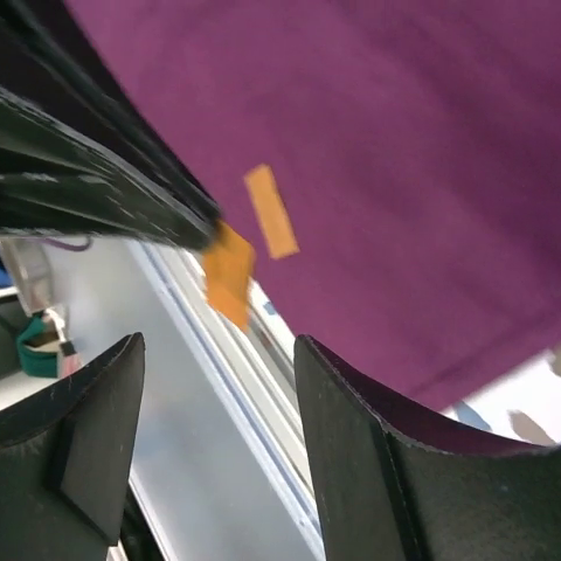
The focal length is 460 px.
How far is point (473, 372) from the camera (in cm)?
20.3
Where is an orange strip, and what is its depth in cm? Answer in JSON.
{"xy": [267, 201], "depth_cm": 28.7}
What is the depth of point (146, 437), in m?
0.662
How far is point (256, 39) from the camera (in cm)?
25.4
